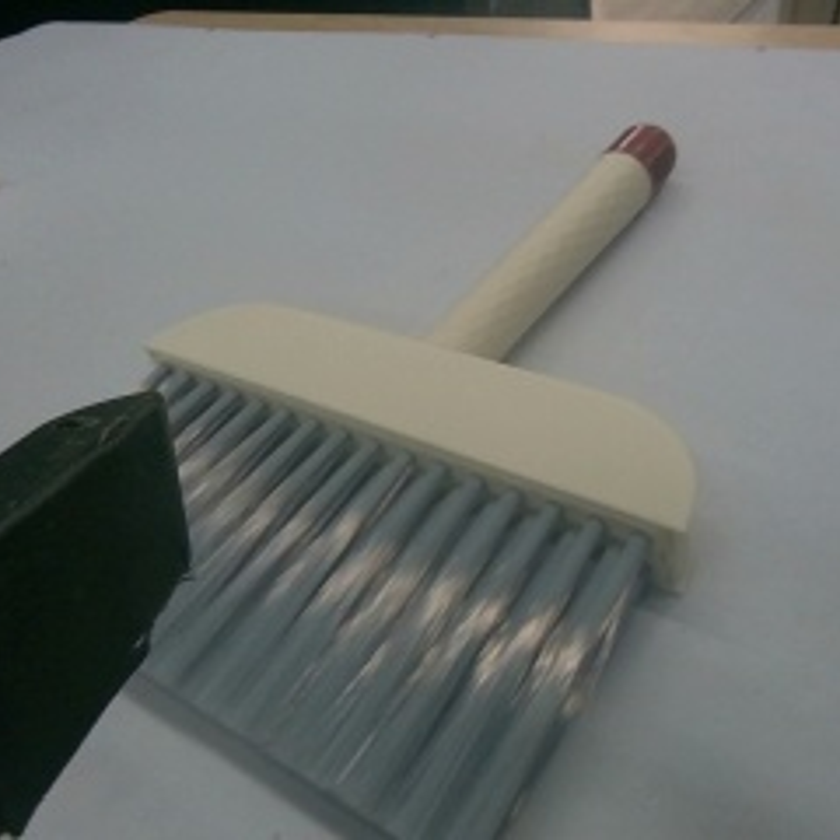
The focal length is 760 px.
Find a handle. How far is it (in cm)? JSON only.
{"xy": [610, 197], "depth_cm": 25.3}
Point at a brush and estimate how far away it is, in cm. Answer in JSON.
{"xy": [439, 498], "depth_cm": 18.7}
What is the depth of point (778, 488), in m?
0.175
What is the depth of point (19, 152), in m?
0.416
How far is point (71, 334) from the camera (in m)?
0.267
